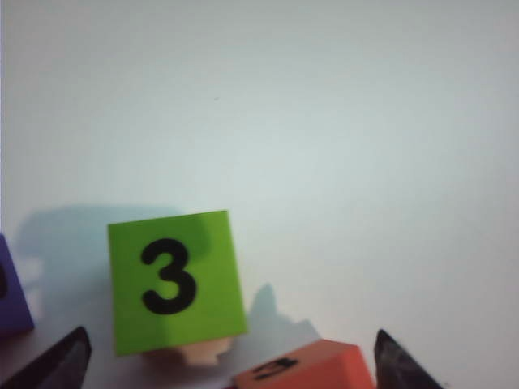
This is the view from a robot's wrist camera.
(1) After turning the image 90 degrees clockwise, is the orange block near (325, 364) below or above the lime green block near (177, 296)?
Solution: below
(2) Which way, left or right, should you tell someone standing in front of the camera and facing it to turn so the lime green block near (177, 296) is straight ahead?
Solution: right
